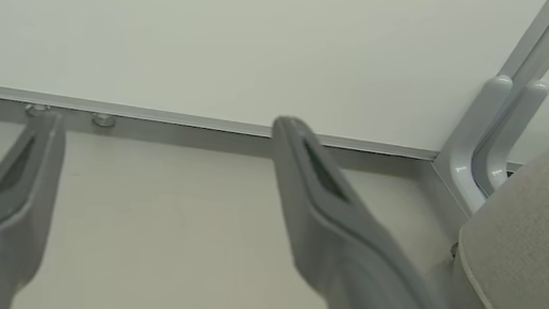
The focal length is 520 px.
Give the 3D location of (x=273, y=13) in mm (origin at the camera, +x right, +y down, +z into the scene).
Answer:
(-2, -200, 736)

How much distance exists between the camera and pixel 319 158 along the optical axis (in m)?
0.10

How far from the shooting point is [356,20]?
2.539 feet

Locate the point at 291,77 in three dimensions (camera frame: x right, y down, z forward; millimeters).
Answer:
(25, -120, 814)

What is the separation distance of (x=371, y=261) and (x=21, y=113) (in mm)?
823

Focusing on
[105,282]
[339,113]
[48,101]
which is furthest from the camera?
[339,113]

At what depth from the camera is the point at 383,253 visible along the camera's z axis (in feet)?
0.28

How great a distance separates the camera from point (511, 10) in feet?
2.70

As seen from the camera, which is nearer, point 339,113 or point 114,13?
point 114,13

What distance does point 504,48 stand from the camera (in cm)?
86.5

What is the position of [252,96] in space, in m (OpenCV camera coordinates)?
(-0.035, -0.092, 0.819)

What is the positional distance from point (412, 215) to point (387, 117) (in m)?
0.18

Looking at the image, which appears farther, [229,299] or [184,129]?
[184,129]

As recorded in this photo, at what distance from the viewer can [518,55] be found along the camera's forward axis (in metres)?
0.88

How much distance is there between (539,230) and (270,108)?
0.39 meters

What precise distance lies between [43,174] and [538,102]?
0.97 metres

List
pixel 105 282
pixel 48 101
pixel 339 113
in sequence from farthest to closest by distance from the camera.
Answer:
pixel 339 113 > pixel 48 101 > pixel 105 282

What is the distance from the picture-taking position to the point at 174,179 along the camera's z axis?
82.8cm

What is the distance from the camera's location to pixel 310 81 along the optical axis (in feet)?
2.70

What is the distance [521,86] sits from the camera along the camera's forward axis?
3.016 ft

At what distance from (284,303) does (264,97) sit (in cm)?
31.1

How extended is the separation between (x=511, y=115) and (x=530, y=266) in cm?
38.9
